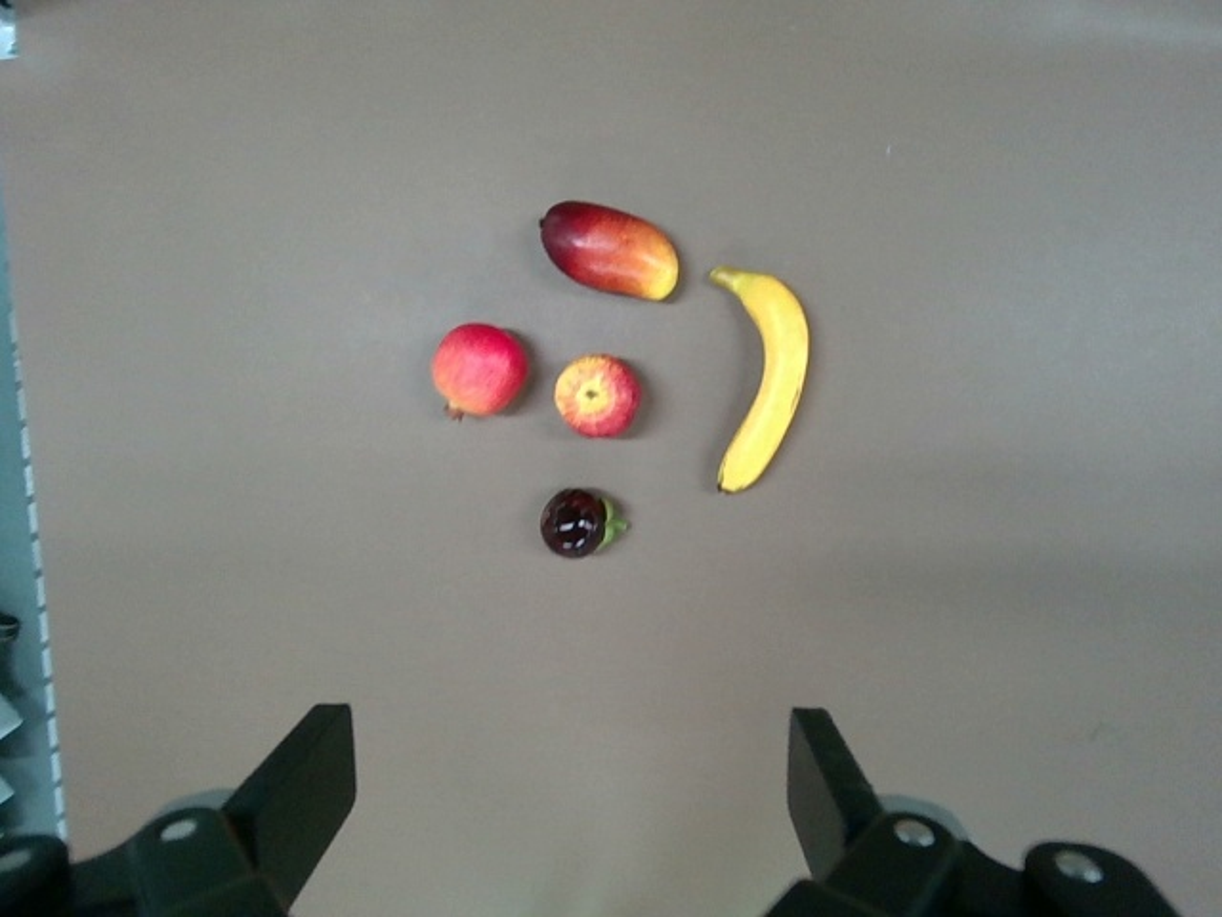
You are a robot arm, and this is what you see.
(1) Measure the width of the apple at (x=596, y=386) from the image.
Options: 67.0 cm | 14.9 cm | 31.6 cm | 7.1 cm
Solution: 7.1 cm
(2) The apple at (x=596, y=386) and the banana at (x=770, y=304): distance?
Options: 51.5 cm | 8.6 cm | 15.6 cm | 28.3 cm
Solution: 15.6 cm
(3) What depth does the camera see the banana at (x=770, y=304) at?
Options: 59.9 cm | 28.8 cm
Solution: 59.9 cm
